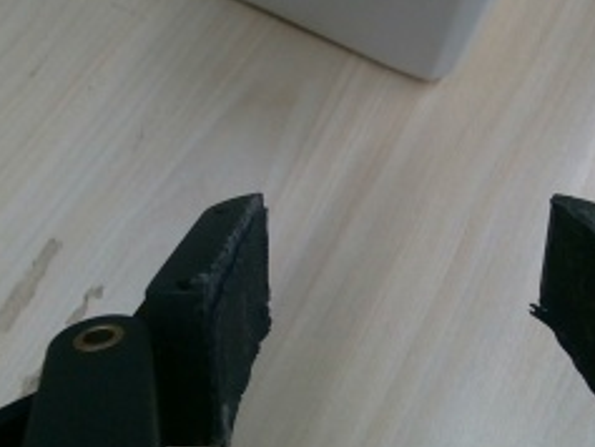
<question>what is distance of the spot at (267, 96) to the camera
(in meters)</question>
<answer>about 0.243 meters</answer>
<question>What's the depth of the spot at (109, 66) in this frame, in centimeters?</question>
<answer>about 25.1 centimeters</answer>
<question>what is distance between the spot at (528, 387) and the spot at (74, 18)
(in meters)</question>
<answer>about 0.254 meters</answer>
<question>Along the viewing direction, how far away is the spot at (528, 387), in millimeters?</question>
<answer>about 206 millimeters</answer>
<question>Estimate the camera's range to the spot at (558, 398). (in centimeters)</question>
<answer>about 20.4 centimeters</answer>
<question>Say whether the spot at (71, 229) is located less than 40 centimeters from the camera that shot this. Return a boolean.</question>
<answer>true</answer>
